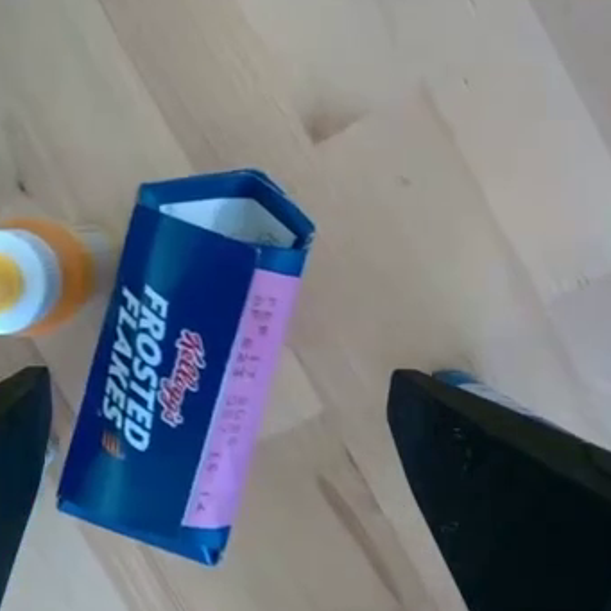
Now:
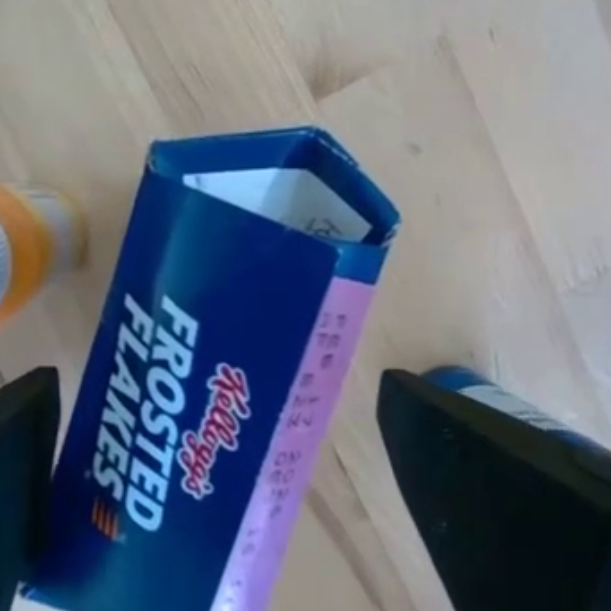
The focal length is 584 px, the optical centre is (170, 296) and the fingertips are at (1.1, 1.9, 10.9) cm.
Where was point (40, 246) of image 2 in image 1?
[84, 268]
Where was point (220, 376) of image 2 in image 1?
[184, 338]
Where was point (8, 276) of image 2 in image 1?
[59, 289]
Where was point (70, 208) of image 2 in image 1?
[110, 239]
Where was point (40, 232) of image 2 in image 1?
[84, 257]
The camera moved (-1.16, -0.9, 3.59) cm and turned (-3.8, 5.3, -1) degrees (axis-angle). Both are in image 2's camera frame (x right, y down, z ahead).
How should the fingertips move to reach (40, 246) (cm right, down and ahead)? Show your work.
In image 1: (84, 268)
Lens distortion: small
Corrected for the turn = (84, 268) rotated by (3.8, -5.3, 1) degrees = (28, 226)
Shift in y = 226 - 246 = -20 px
Pixels from centre = 226 - 296 = -70 px
Depth = (focal length * move down - pixels from centre * move ahead) / shift = (584 * (-0.9) - (-70) * 3.59) / (-20) = (-525.6 - (-251.3)) / (-20) = -274.3 / (-20) = 13.7 cm
Right of the camera = (x - centre x) * depth / focal length = (40 - 170) * 13.7 / 584 = -3.0 cm
Down from the camera = (y - centre y) * depth / focal length = (246 - 296) * 13.7 / 584 = -1.2 cm
Offset = (right, down, depth) - fingertips = (-3.0, -1.2, 13.7) - (1.1, 1.9, 10.9) = (-4.1, -3.1, 2.8) cm
Would the fingertips close on that exact spot? no
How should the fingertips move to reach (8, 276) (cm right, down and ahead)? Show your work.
In image 1: (59, 289)
Lens distortion: small
Corrected for the turn = (59, 289) rotated by (3.8, -5.3, 1) degrees = (2, 247)
Shift in y = 247 - 276 = -29 px
Pixels from centre = 247 - 296 = -49 px
Depth = (focal length * move down - pixels from centre * move ahead) / shift = (584 * (-0.9) - (-49) * 3.59) / (-29) = (-525.6 - (-175.91)) / (-29) = -349.69 / (-29) = 12.1 cm
Right of the camera = (x - centre x) * depth / focal length = (8 - 170) * 12.1 / 584 = -3.4 cm
Down from the camera = (y - centre y) * depth / focal length = (276 - 296) * 12.1 / 584 = -0.4 cm
Offset = (right, down, depth) - fingertips = (-3.4, -0.4, 12.1) - (1.1, 1.9, 10.9) = (-4.5, -2.3, 1.2) cm
Would the fingertips close on that exact spot? no
